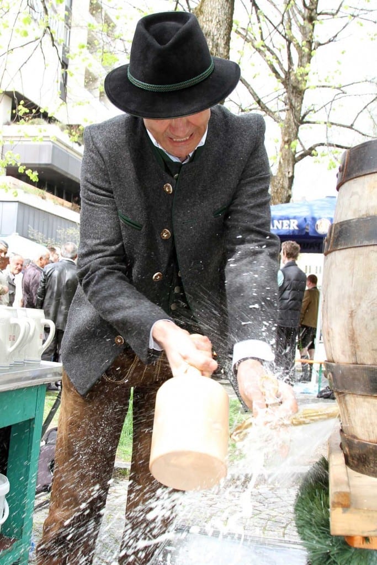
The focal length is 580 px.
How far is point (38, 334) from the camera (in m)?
2.422
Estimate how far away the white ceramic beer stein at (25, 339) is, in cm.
230.9
